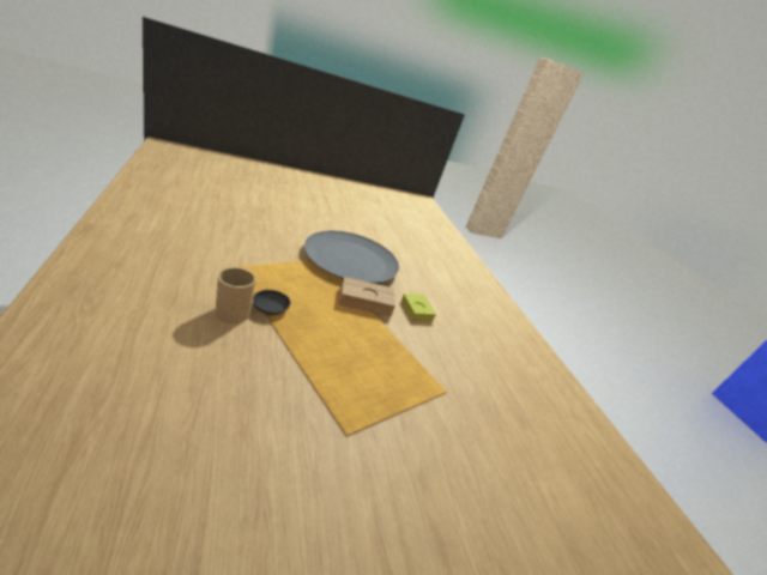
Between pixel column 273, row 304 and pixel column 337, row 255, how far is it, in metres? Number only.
0.256

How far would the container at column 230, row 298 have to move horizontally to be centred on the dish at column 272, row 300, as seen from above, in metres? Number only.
0.066

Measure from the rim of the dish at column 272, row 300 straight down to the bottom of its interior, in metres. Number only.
0.014

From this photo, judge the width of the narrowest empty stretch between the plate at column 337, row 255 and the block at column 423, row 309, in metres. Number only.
0.052

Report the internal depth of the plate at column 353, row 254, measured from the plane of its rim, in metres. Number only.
0.015

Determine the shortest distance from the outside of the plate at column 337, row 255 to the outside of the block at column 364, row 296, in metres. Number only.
0.012

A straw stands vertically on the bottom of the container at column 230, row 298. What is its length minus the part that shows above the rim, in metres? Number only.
0.068

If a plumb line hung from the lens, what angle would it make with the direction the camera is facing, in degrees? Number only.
59

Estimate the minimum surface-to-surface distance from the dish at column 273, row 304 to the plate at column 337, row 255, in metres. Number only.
0.132

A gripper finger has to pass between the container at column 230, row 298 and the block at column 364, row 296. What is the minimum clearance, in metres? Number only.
0.168

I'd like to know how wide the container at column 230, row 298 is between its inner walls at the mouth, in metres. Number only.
0.052

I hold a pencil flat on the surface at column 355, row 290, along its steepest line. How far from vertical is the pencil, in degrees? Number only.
88

